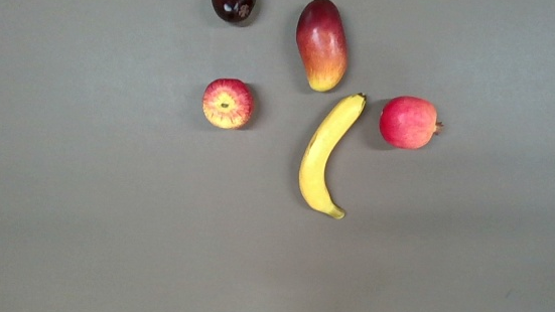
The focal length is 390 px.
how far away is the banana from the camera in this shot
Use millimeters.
560
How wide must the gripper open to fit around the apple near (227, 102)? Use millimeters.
69
